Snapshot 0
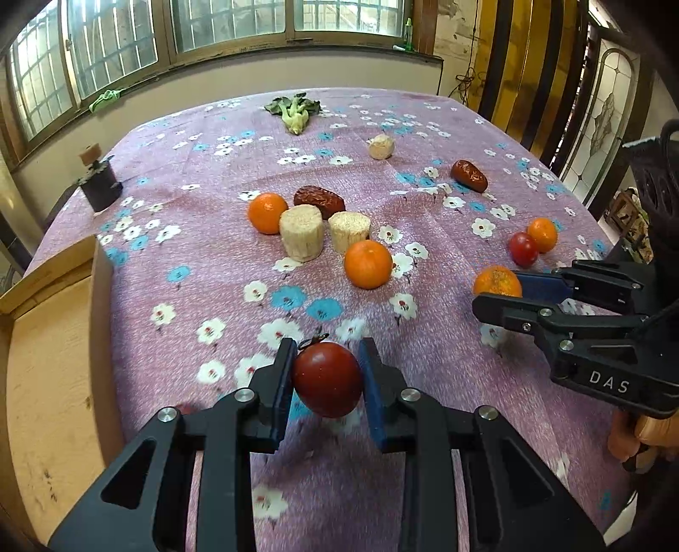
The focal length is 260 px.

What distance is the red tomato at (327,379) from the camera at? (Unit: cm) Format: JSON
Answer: {"result_cm": 9.6}
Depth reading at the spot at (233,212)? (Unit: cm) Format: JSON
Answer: {"result_cm": 23.0}
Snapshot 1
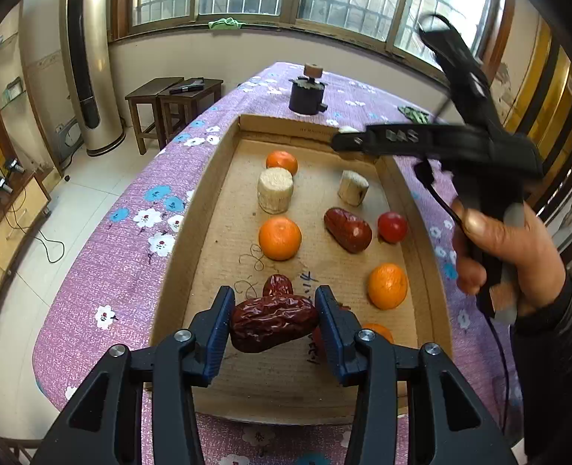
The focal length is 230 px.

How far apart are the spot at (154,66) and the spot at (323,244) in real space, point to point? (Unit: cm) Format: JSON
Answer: {"result_cm": 178.9}
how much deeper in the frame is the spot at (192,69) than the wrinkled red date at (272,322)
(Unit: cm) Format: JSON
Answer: {"result_cm": 105.1}
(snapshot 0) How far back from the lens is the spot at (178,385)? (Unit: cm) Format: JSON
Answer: {"result_cm": 13.6}
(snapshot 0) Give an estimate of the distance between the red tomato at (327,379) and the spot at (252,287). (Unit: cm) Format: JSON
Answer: {"result_cm": 10.6}
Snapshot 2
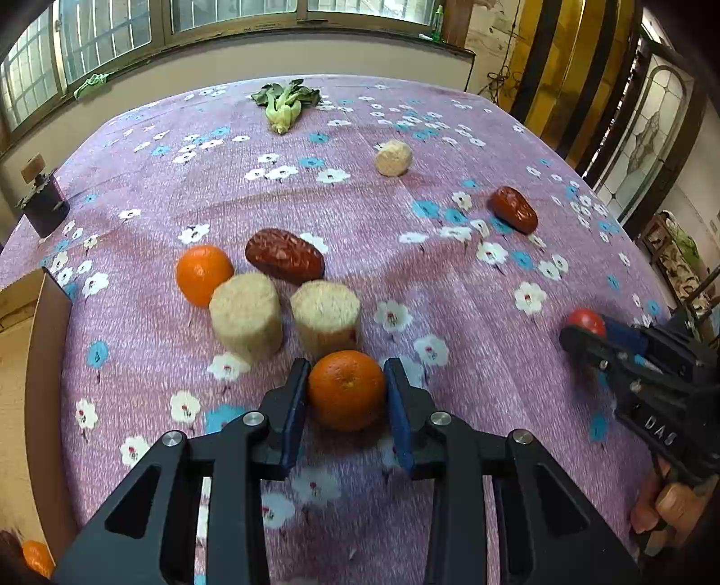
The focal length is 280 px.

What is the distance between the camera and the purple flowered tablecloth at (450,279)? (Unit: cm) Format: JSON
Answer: {"result_cm": 16.2}
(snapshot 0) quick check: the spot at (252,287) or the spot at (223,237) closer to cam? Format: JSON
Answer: {"result": "spot at (252,287)"}
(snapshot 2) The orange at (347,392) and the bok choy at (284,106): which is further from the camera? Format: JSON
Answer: {"result": "bok choy"}
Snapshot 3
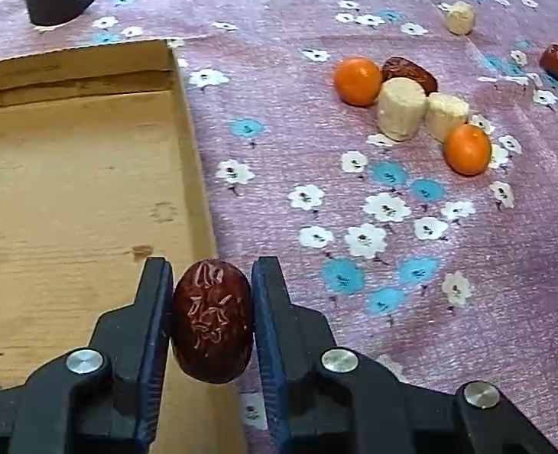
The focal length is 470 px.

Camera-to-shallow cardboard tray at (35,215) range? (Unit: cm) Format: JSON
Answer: {"result_cm": 23.9}
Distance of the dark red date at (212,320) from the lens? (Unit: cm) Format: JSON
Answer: {"result_cm": 10.9}
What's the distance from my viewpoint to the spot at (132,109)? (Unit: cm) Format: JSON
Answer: {"result_cm": 30.1}
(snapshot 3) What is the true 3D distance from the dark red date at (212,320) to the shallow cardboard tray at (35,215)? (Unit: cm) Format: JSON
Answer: {"result_cm": 17.9}
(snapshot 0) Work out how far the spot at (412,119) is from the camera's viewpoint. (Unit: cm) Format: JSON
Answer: {"result_cm": 41.1}
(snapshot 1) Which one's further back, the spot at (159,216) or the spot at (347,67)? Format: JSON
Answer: {"result": "spot at (347,67)"}
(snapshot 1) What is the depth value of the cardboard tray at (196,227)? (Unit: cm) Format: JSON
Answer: {"result_cm": 17.0}
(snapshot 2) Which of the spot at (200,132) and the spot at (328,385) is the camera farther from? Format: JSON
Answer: {"result": "spot at (200,132)"}
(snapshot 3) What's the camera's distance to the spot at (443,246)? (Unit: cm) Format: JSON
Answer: {"result_cm": 25.6}
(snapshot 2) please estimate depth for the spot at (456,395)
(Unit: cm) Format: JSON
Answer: {"result_cm": 12.4}
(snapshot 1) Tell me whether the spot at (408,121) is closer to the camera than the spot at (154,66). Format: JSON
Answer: {"result": true}
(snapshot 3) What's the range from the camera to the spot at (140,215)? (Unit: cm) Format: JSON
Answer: {"result_cm": 25.0}
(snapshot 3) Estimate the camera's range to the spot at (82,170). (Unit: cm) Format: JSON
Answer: {"result_cm": 26.4}
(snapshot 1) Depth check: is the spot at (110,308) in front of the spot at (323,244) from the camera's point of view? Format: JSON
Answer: {"result": true}
